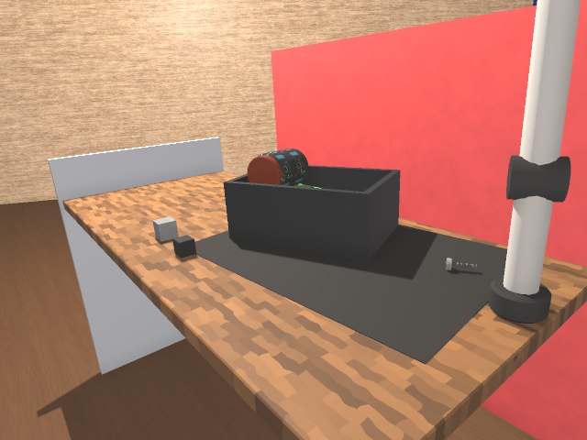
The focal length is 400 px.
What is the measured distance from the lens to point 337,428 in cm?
35.9

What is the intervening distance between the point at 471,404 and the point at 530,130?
303 mm

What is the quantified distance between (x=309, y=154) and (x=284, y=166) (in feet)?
2.54

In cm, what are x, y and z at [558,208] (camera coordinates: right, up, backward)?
(59.9, 2.6, -90.1)

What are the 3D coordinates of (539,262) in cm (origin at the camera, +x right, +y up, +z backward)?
(29.8, -5.2, -48.1)

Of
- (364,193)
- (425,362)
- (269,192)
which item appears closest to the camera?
(425,362)

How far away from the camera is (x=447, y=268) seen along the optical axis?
63.4 cm

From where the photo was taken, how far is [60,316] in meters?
1.81

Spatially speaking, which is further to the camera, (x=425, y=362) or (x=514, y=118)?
(x=514, y=118)

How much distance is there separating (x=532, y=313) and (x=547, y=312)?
2.3cm

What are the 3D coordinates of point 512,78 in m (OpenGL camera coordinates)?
(0.501, 0.325, -0.912)

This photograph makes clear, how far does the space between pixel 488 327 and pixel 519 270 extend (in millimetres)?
80

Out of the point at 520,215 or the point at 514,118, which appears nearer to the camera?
the point at 520,215

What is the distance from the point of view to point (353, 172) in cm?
85.3

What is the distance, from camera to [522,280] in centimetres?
49.0

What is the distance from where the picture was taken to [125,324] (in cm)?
142.9

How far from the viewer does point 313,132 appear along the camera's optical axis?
4.896ft

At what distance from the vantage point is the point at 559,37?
1.374 feet

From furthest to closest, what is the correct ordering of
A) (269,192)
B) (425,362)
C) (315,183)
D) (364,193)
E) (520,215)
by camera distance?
(315,183) → (269,192) → (364,193) → (520,215) → (425,362)

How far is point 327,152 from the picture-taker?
1.46 m

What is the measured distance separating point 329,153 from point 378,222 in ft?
2.53

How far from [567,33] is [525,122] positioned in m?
0.10
